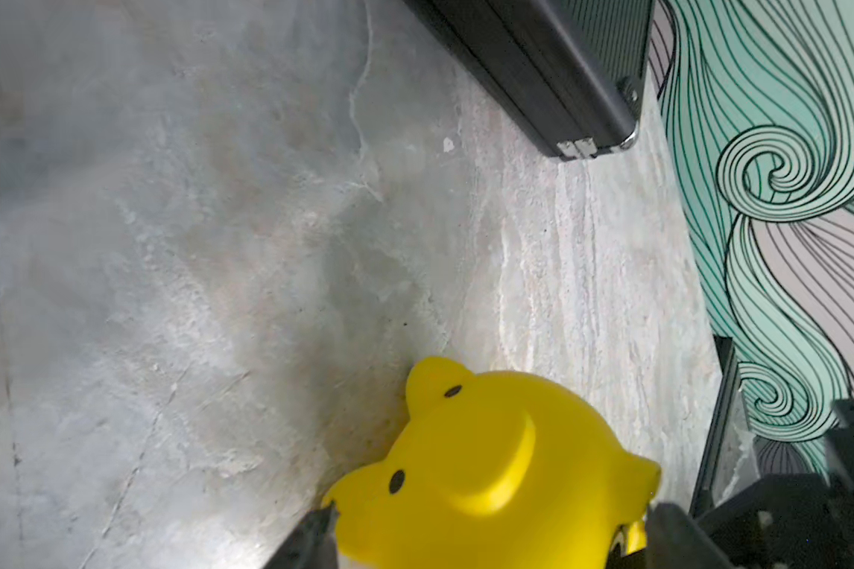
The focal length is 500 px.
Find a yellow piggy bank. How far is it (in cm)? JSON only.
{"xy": [484, 518], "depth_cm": 16.2}
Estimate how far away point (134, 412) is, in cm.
15.1
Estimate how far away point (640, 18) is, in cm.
31.8
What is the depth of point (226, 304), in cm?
17.4
